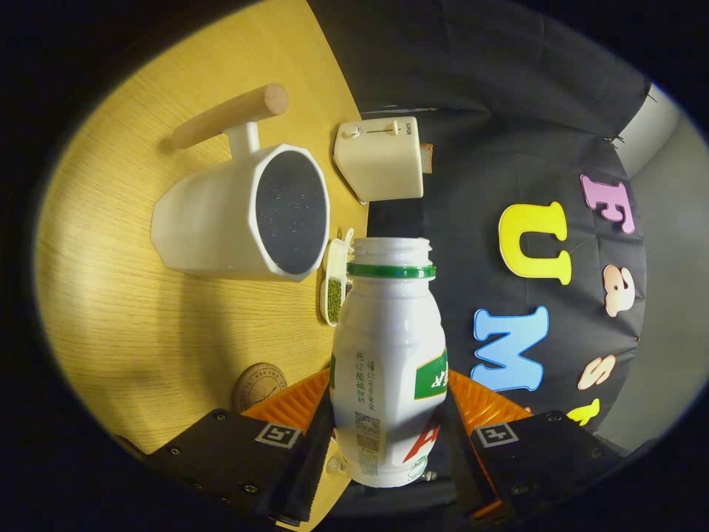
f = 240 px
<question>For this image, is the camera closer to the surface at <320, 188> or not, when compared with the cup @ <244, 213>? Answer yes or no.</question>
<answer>no</answer>
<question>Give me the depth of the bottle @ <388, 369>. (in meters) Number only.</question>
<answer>0.085</answer>
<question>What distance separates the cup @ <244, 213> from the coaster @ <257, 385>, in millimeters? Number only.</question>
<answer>215</answer>
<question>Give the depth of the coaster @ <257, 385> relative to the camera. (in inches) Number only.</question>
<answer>8.6</answer>
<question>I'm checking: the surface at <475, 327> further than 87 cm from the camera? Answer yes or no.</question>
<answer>no</answer>
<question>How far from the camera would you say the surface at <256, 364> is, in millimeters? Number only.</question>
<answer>229</answer>
